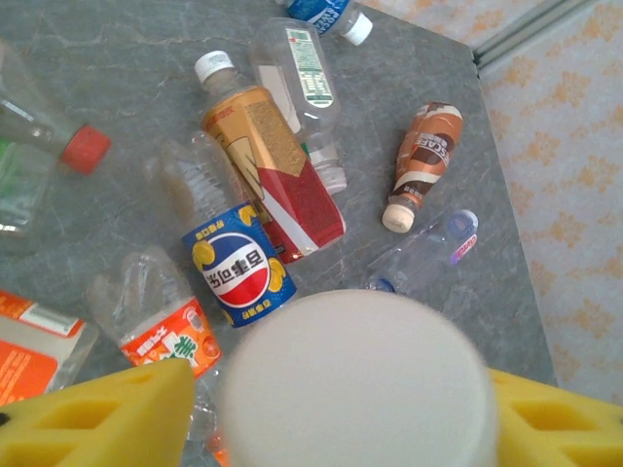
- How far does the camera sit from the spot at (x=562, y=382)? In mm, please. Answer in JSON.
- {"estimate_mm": 610}
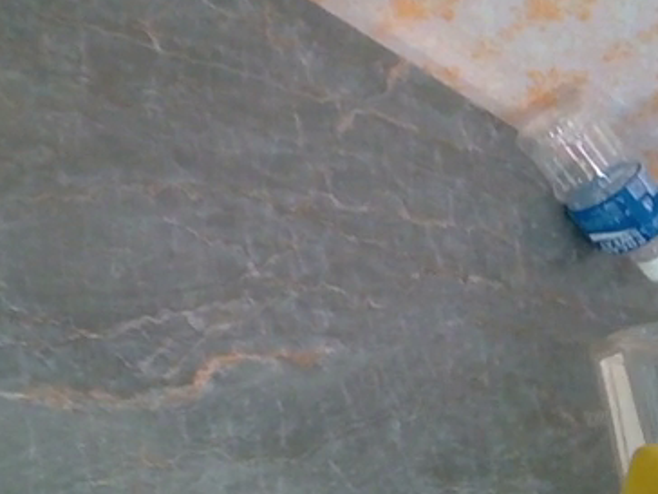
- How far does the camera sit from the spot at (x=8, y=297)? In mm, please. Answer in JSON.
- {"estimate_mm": 309}
